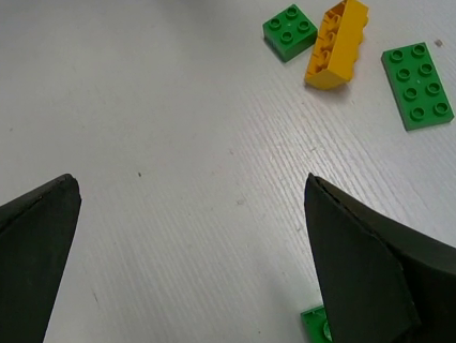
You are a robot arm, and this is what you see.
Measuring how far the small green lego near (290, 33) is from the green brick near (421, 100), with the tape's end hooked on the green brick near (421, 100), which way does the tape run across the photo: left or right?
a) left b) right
a) left

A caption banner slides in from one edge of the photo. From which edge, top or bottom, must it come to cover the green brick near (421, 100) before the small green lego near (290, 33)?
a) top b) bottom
b) bottom

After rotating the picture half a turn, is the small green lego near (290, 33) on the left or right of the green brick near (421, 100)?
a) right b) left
a) right

